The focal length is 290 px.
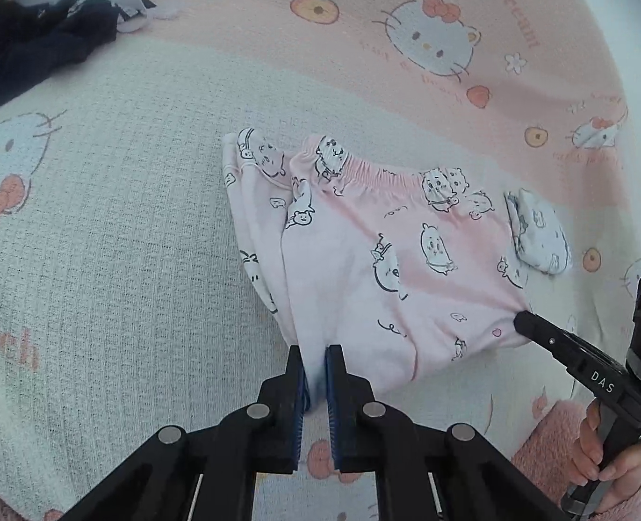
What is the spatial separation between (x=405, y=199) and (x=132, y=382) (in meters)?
0.227

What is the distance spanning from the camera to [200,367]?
150 millimetres

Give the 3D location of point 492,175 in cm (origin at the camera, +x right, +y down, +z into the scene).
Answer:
(27.6, -14.2, 39.1)

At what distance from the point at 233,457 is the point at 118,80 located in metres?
0.283

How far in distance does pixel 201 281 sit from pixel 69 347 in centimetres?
9.7

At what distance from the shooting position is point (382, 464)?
58 mm

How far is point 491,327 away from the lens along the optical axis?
18.5 centimetres

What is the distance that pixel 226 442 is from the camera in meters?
0.061

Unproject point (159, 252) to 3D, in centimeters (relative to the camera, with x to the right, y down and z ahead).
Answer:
(-9.8, -0.6, 15.7)

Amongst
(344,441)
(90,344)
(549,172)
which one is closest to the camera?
(344,441)

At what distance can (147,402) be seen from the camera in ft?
0.421

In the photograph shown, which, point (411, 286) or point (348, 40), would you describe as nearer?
point (411, 286)

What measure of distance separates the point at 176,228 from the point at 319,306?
0.104m

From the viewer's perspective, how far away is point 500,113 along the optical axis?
0.426 meters

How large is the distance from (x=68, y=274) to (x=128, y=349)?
2.43 inches

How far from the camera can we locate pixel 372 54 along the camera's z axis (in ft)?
1.120

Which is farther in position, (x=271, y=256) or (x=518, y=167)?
(x=518, y=167)

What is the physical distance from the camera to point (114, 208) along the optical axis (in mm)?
150

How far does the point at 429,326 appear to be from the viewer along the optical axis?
0.170m

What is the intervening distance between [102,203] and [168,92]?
113 mm

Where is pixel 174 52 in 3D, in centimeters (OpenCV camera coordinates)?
(-14.0, -20.8, 20.0)

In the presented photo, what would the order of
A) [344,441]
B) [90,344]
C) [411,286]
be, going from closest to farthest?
[344,441]
[90,344]
[411,286]
